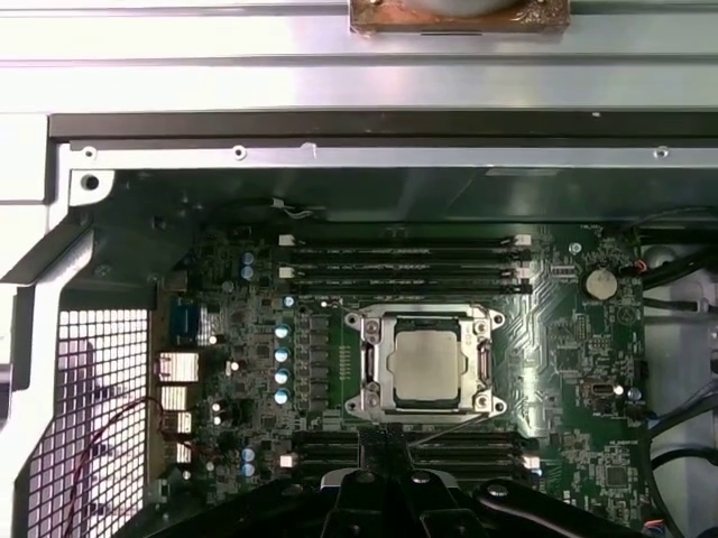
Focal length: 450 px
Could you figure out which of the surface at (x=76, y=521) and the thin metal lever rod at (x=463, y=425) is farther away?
the thin metal lever rod at (x=463, y=425)

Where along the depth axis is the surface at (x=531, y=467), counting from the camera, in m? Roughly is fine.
0.27 meters

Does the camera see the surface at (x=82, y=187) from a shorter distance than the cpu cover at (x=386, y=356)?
yes

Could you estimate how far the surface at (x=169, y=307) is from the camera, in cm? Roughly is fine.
28 centimeters

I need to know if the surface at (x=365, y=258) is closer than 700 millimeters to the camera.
yes

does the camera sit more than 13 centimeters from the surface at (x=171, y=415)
yes

